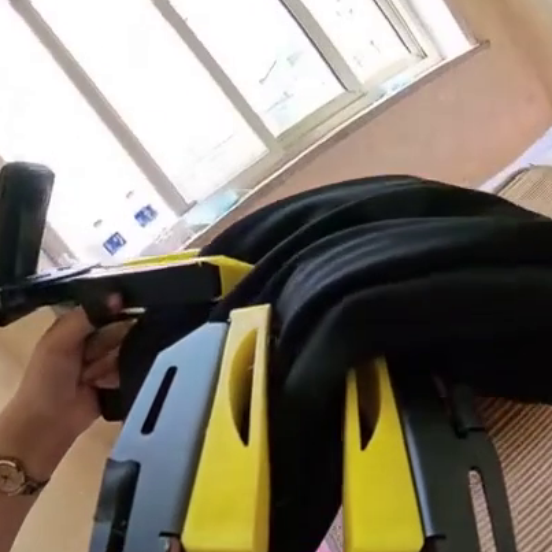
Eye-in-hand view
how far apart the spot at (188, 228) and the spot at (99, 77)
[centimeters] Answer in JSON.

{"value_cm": 69}

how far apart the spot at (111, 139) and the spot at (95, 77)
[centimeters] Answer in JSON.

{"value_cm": 26}

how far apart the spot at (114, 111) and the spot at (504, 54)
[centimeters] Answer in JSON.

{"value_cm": 150}

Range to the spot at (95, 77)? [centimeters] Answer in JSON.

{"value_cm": 127}

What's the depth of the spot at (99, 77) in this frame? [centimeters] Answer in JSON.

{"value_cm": 128}

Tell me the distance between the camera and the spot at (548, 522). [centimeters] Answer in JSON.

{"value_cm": 26}

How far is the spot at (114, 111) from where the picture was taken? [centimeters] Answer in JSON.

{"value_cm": 129}

